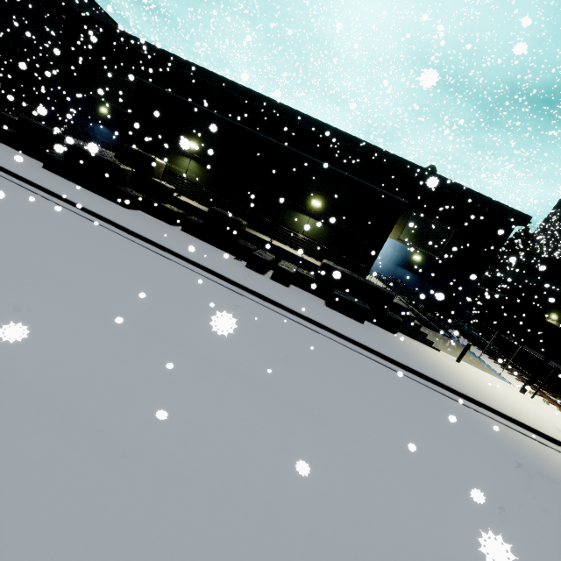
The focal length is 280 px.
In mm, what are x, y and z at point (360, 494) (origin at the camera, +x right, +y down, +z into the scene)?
(1279, 3417, 4473)

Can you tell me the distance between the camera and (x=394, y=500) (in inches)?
184

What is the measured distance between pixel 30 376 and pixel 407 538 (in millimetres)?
5845

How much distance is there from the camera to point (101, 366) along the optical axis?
4.55 m

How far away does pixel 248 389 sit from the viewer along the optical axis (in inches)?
223

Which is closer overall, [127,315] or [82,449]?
[82,449]

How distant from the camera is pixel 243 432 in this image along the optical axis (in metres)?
4.58

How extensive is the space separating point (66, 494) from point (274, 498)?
2.43 m

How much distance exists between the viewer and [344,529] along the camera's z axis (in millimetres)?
3816

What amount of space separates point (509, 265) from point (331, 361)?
1610 inches

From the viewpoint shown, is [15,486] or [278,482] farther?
[278,482]

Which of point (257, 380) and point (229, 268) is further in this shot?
point (229, 268)

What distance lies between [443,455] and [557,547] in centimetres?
214

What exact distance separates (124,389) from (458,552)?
5.70 meters

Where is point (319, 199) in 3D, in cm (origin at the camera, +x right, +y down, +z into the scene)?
(225, -468, 1619)

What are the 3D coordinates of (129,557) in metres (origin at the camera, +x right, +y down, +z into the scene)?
(-1.42, 2.60, 2.64)

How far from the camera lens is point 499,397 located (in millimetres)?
12070

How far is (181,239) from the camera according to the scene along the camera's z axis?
1314 cm

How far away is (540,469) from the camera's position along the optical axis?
26.6 ft

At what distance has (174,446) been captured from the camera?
3.85 meters

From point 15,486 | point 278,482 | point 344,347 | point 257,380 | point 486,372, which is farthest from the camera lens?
point 486,372

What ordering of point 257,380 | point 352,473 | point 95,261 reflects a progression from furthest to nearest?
1. point 95,261
2. point 257,380
3. point 352,473

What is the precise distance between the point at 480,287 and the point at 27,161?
133ft
